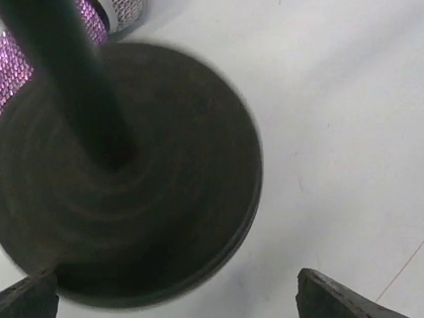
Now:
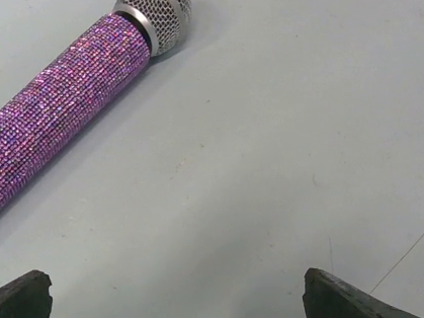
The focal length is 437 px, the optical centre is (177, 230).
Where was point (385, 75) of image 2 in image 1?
[378, 52]
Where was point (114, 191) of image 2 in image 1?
hidden
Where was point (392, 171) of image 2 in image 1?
[386, 172]
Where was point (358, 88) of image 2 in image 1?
[349, 69]
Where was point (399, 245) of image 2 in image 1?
[393, 261]
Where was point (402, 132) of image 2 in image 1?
[397, 123]
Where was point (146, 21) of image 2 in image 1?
out of view
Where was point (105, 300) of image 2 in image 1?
out of view
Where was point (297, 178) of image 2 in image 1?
[281, 184]
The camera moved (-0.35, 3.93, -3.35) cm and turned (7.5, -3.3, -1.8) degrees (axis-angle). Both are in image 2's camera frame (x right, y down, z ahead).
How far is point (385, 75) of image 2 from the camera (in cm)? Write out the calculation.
Match in image 1: (378, 52)
Lens distortion: small
Corrected for the turn = (378, 52) rotated by (-7.5, 3.3, 1.8) degrees = (405, 118)
Shift in y = 118 - 75 = 43 px
Pixels from centre = 118 - 230 = -112 px
Depth = (focal length · move down - pixels from centre · move ahead) / shift = (437 · 3.93 - (-112) · (-3.35)) / 43 = (1717.41 - 375.2) / 43 = 1342.21 / 43 = 31.2 cm
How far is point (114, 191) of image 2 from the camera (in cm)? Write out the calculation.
Match in image 1: hidden, so can't triangulate
Estimated depth ≈ 26.0 cm
